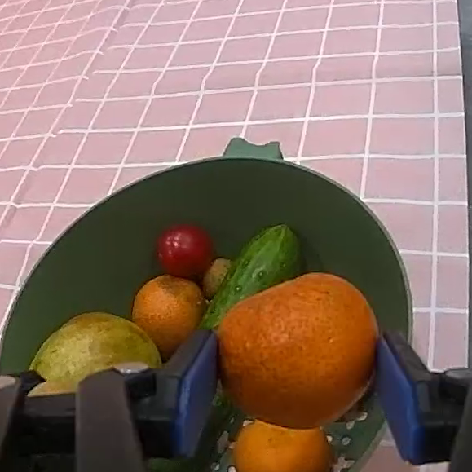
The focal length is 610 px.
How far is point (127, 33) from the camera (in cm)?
58.6
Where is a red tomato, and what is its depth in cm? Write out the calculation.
Location: (187, 255)
Endpoints: (156, 245), (213, 256)
Apparent size = √((213 - 156)² + (256 - 245)²) = 58 px
True size ≈ 3.1 cm
Depth = focal length · true size / apparent size = 610 · 3.1 / 58 = 32.6 cm
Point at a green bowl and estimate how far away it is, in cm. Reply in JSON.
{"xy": [241, 192], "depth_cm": 32.1}
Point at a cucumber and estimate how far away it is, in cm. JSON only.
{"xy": [268, 259], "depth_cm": 30.9}
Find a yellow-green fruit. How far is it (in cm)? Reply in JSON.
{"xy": [92, 343], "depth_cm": 25.6}
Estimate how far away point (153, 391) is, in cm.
10.2
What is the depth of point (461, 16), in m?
1.17
